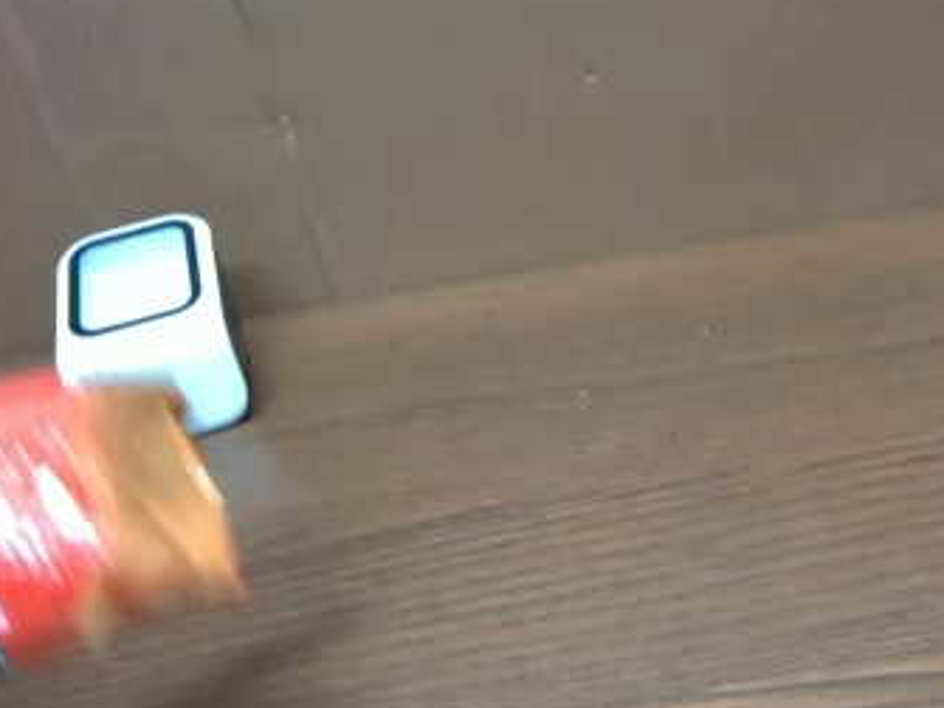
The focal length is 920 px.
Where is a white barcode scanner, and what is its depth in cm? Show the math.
Position in the image: (147, 320)
Endpoints: (56, 352), (232, 314)
Span in pixels = sqrt((232 - 56)^2 + (352 - 314)^2) = 180 px
Actual span: about 9.3 cm
Depth = focal length * actual span / span in pixels = 920 * 9.3 / 180 = 47.5 cm
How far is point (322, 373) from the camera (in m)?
0.553
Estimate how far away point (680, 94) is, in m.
0.567
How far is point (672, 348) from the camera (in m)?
0.508
